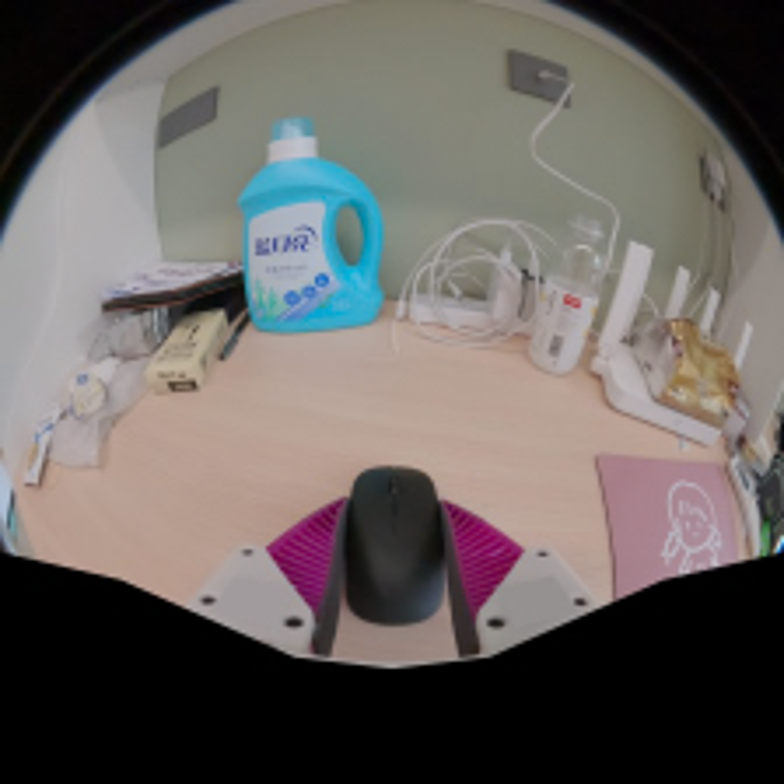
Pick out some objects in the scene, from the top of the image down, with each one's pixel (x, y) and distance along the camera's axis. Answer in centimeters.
white cable: [439, 267], 41.0 cm
blue detergent bottle: [295, 281], 33.4 cm
white power strip: [505, 299], 34.3 cm
clear plastic bottle: [568, 302], 26.6 cm
beige small box: [194, 344], 30.2 cm
white wifi router: [624, 383], 26.8 cm

